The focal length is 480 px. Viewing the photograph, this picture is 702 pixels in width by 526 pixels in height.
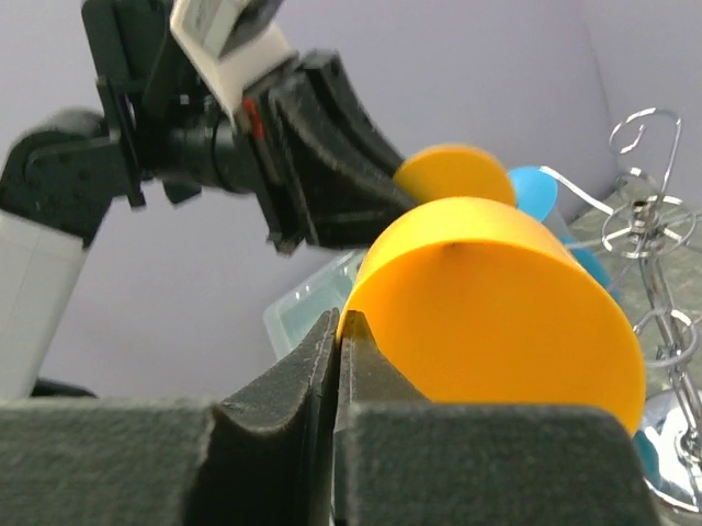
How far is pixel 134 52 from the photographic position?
272mm

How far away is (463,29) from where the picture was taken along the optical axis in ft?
2.18

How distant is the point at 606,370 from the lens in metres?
0.14

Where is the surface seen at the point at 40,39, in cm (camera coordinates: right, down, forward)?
(-35.5, -25.5, 54.3)

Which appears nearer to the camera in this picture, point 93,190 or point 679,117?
point 93,190

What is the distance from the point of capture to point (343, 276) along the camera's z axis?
2.213 feet

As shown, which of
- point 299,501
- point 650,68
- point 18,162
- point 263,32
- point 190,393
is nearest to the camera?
point 299,501

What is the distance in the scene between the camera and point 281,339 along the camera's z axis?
0.65 meters

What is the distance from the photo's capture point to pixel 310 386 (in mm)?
87

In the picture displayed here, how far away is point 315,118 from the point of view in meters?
0.24

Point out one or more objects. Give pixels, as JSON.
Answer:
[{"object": "bowl", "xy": [491, 306]}]

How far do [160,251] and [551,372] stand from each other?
61.1 cm

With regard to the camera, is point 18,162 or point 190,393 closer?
point 18,162

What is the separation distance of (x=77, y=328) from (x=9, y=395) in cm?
35.7

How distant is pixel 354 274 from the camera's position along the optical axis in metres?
0.67

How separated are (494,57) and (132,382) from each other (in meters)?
0.73

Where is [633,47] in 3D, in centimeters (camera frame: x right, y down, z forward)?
(40.2, -30.7, 66.1)

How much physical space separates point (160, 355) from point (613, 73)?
0.82 m
